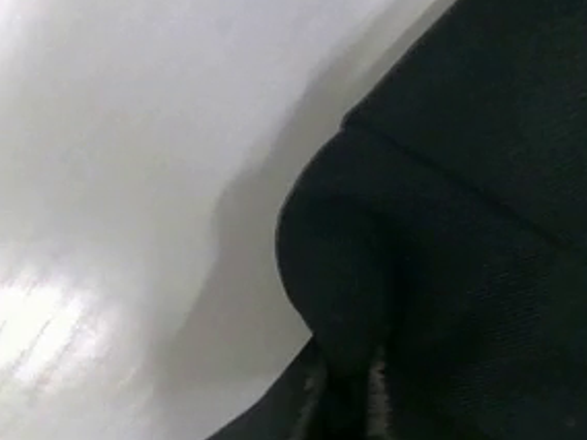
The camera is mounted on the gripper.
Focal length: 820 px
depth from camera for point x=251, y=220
0.141 m.
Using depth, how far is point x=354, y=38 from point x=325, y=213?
0.029 m.
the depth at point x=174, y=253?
0.142 m.
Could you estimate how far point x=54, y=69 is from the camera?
0.131 m.
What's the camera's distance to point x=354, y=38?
0.135 m.
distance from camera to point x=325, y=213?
0.138 m.
